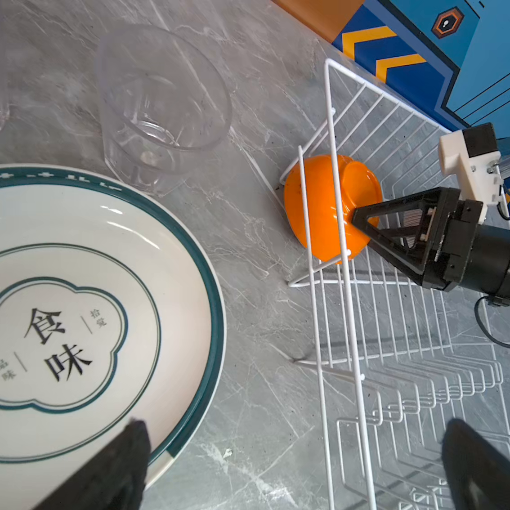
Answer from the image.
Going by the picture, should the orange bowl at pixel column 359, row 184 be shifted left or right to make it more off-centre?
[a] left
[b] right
[b]
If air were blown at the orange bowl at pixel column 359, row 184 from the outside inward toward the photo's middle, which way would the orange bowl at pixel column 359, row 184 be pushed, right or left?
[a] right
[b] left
[b]
